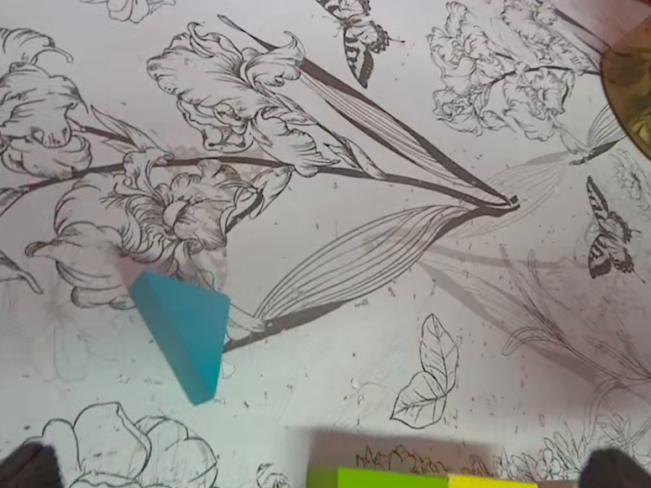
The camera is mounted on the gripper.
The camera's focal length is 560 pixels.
Estimate how far from the lens the spot at (98, 364) is. Reply in plain English.
It's about 25.5 cm away.
I need the depth offset of the spot at (399, 291) relative to the spot at (139, 158), please. Reply in plain English.
It's 5.6 cm deeper.
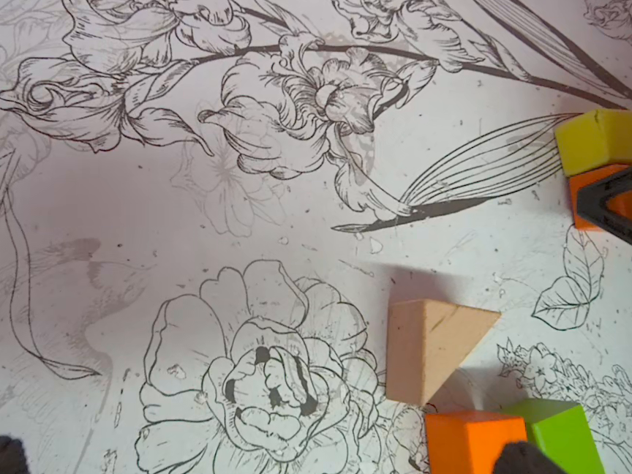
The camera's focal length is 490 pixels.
Estimate how far from the lens the spot at (146, 99) is. Reply in plain English.
It's about 21.7 cm away.
I need the depth offset of the spot at (339, 429) relative to the spot at (81, 272), please. Reply in plain English.
It's 3.1 cm deeper.
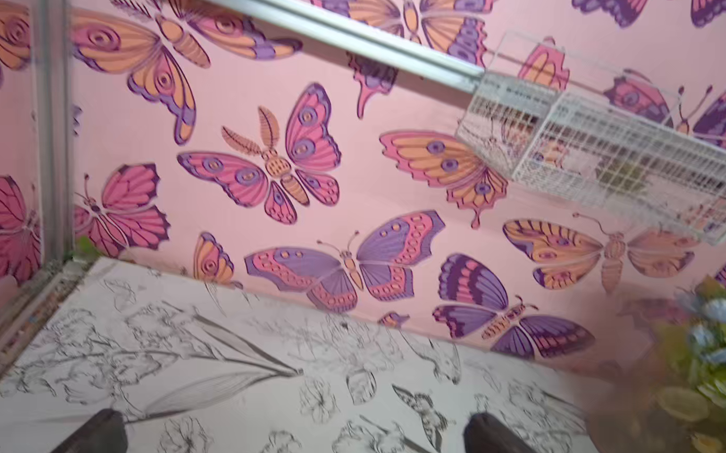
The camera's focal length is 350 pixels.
Estimate how far from the lens the spot at (298, 86) is. Reply in plain English.
It's about 47.8 cm away.
I need the depth offset of the spot at (275, 184) relative to the spot at (136, 54), please. Reply in plain English.
It's 11.7 cm deeper.
